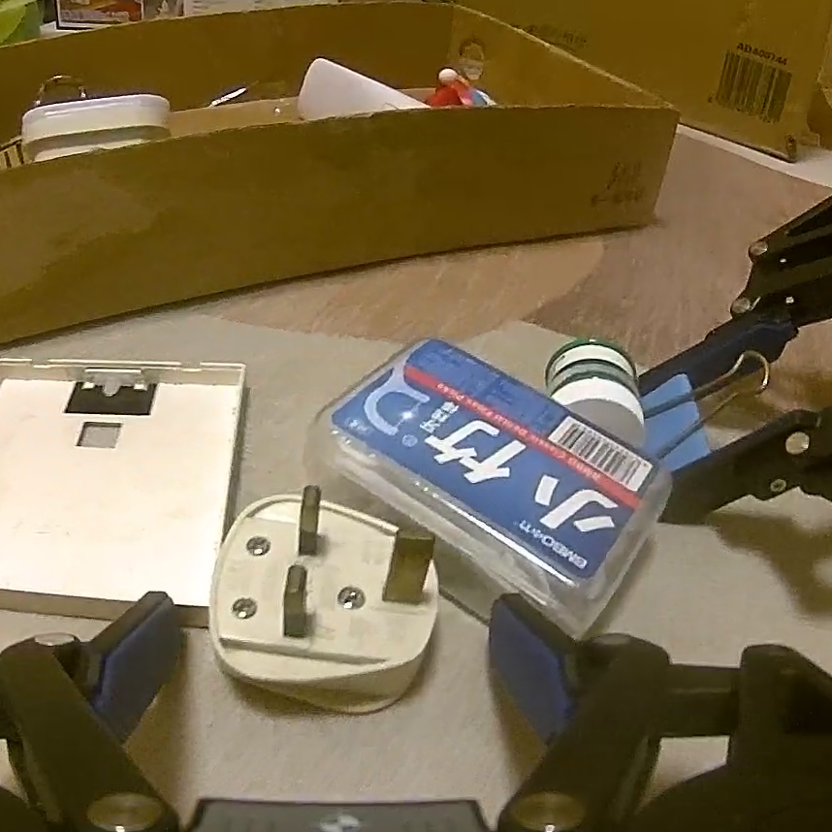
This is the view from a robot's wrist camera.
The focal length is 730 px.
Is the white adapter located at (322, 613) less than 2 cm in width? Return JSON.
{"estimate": false}
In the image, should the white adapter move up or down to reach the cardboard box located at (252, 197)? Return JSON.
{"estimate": "up"}
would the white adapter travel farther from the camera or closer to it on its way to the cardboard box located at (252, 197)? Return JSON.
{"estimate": "farther"}
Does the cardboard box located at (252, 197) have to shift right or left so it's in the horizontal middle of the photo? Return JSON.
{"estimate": "right"}
